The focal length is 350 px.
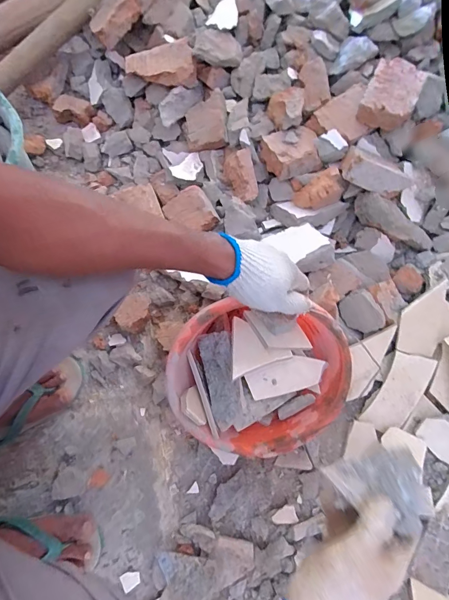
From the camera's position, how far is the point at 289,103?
643mm

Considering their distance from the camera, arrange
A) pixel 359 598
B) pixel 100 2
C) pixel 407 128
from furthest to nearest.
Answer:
pixel 100 2 > pixel 407 128 > pixel 359 598

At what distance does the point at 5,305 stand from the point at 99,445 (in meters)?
0.381

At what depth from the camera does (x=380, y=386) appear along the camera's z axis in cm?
61.0

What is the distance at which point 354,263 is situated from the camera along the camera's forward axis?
66.4cm

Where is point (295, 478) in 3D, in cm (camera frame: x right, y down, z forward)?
(12.1, 30.2, 59.8)

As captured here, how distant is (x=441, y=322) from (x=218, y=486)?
470mm

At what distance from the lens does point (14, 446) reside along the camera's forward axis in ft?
2.077

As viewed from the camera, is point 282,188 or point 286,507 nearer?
point 286,507

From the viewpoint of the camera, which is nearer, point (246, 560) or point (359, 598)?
point (359, 598)

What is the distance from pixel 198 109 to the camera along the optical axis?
717mm

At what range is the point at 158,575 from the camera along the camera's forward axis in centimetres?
56.7

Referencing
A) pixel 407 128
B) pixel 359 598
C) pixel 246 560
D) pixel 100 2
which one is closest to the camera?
pixel 359 598

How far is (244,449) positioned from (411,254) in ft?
1.570

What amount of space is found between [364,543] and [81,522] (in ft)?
1.495

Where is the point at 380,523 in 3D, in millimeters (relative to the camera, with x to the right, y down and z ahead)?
(155, 220, 349)

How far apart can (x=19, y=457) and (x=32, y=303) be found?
0.431m

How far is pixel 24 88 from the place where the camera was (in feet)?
2.558

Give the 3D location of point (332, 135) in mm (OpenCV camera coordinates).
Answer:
(193, -293, 632)

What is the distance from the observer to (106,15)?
2.344 feet

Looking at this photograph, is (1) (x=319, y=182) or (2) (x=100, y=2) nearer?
(1) (x=319, y=182)

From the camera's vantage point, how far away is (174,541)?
0.582 m

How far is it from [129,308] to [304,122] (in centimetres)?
48.7
